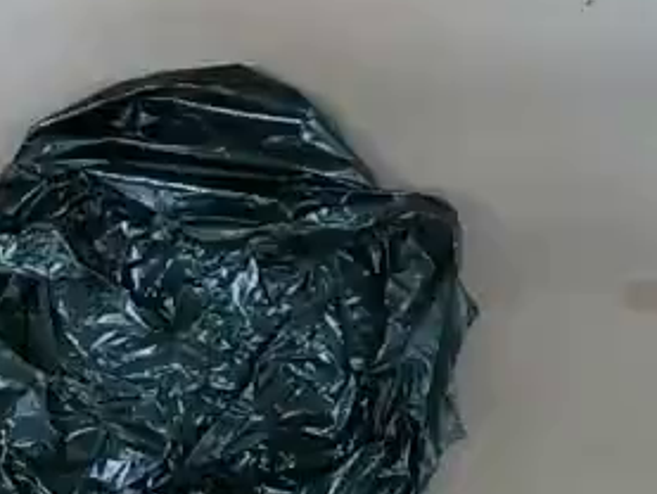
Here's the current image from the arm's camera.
1. Estimate, in the real 3D scene, the distance from the spot at (622,24) to the spot at (594,269).
1) 23 cm
2) 15 cm
2) 15 cm
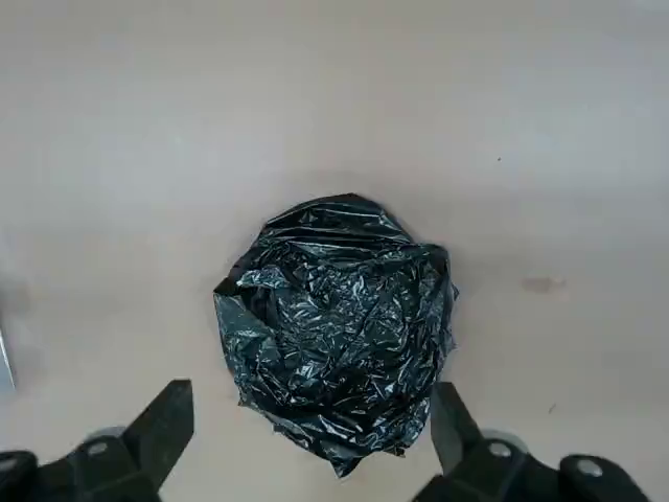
2. Estimate, in the real 3D scene, the distance from the spot at (349,138) to the spot at (262,194).
1) 21 cm
2) 14 cm
3) 9 cm
2) 14 cm
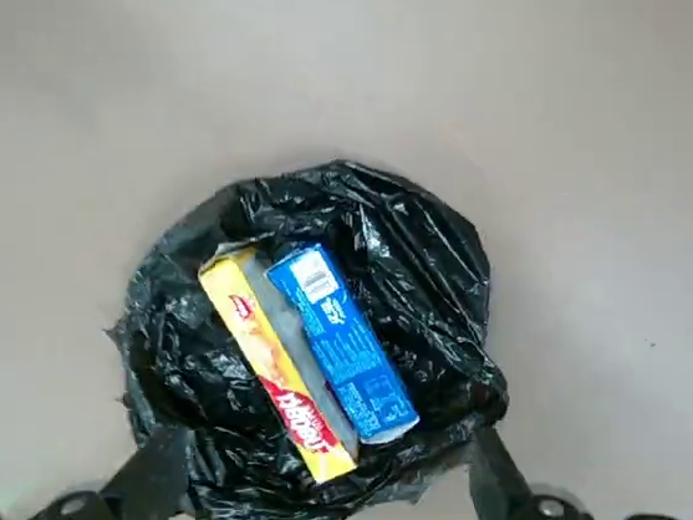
3. Estimate, in the real 3D scene, the distance from the spot at (139,351) to the spot at (424,151).
1) 32 cm
2) 16 cm
1) 32 cm
